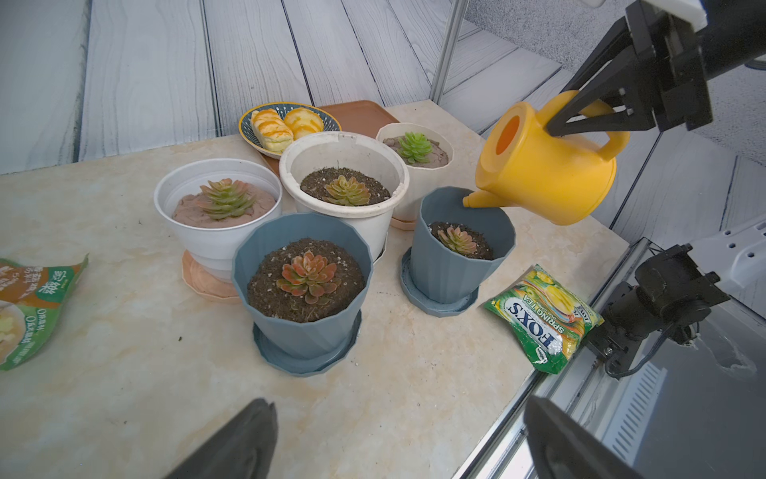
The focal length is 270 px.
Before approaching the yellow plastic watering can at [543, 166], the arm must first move 155 mm to the right and 39 mm up.
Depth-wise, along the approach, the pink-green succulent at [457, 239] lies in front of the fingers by 285 mm.
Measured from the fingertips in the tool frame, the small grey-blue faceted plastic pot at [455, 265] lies 77 mm to the right, 70 mm down and 222 mm forward.
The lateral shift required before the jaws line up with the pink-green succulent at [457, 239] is 92 mm to the right.
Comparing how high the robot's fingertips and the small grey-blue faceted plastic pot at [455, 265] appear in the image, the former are lower.
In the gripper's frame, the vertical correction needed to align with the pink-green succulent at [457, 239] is 67 mm down.
